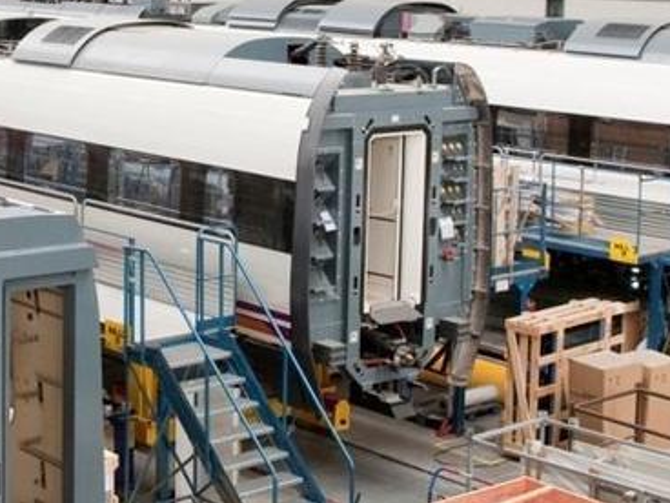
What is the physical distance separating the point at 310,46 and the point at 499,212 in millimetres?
2838

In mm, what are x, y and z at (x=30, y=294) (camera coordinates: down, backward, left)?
(198, -7250, 1379)

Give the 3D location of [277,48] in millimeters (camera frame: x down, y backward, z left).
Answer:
(-1898, -15096, 538)

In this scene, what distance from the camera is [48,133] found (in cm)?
1601

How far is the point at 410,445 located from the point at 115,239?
3383 millimetres

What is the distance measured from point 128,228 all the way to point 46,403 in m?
8.00

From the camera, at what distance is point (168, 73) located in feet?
49.7

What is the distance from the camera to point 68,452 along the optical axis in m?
7.23

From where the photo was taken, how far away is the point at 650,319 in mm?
18010

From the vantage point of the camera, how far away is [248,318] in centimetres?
1447

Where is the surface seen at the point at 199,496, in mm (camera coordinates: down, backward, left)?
(1987, -13300, 1116)

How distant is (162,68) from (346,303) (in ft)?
10.2

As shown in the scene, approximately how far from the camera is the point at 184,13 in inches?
924

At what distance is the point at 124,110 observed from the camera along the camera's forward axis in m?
15.2

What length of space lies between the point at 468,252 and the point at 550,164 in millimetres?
4527

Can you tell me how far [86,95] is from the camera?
15626mm

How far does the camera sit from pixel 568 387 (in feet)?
50.1
